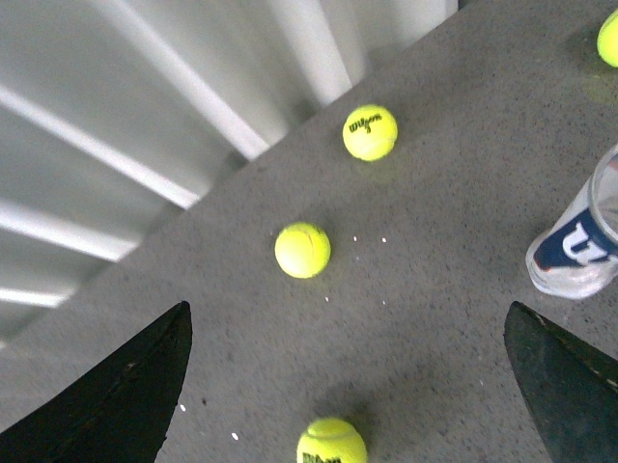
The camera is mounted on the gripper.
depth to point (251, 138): 568 mm
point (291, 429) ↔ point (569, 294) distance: 320 mm
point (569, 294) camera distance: 362 mm
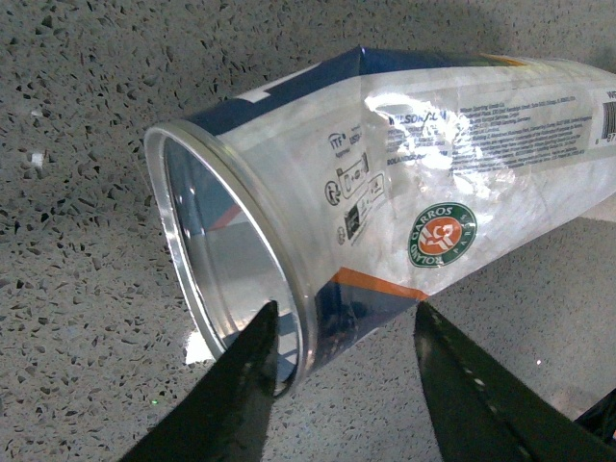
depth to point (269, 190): 82 mm
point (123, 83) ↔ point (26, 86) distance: 25 mm
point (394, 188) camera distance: 112 mm
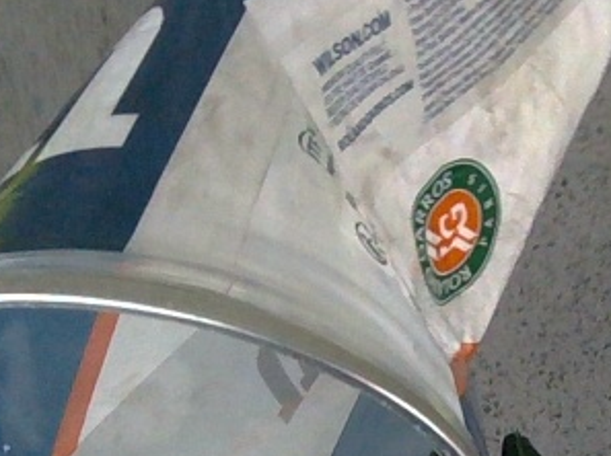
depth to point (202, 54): 100 mm
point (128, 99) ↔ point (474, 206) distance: 56 mm
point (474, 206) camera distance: 126 mm
